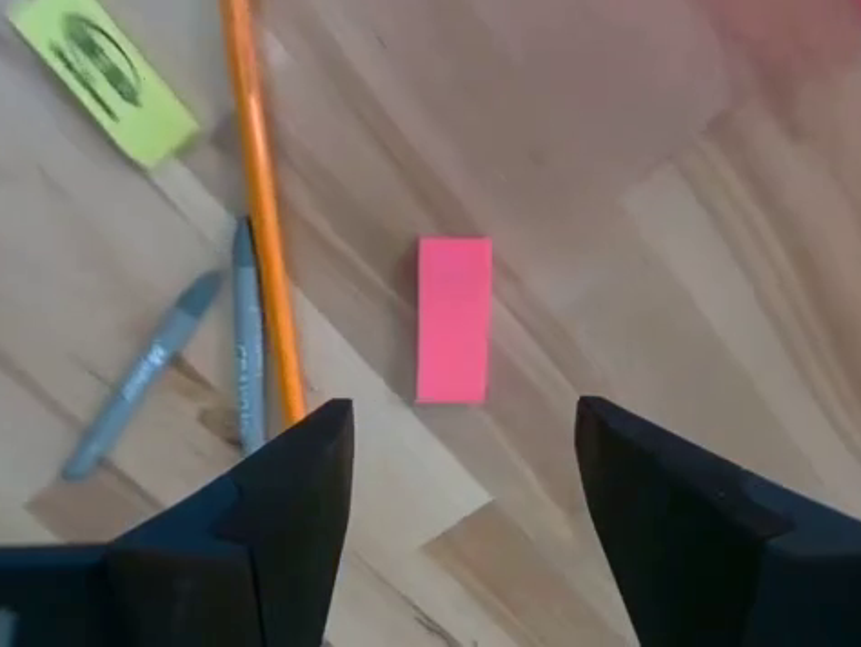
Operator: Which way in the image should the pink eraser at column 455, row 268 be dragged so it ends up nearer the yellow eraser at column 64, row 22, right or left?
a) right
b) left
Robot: b)
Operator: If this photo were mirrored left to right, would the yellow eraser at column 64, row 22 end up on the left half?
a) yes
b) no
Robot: b)
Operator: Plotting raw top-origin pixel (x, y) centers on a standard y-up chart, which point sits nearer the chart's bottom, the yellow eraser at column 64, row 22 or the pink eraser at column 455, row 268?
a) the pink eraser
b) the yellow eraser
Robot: b)
